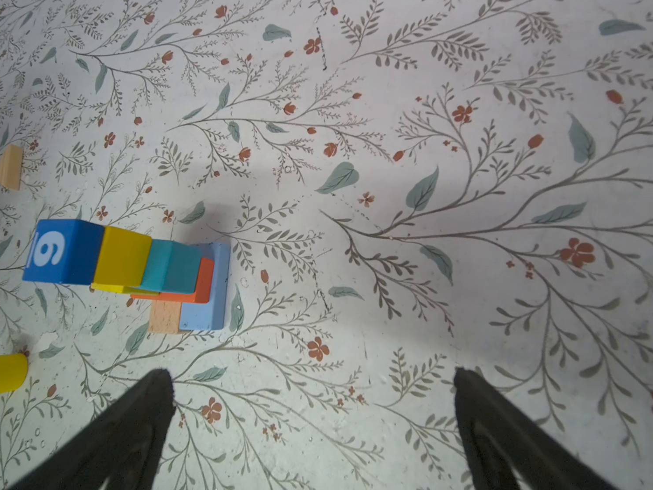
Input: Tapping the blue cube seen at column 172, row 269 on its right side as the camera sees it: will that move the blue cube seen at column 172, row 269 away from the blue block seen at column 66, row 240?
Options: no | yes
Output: no
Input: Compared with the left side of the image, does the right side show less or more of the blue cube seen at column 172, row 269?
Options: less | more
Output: less
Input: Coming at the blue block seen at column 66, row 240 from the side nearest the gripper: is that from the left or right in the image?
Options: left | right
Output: right
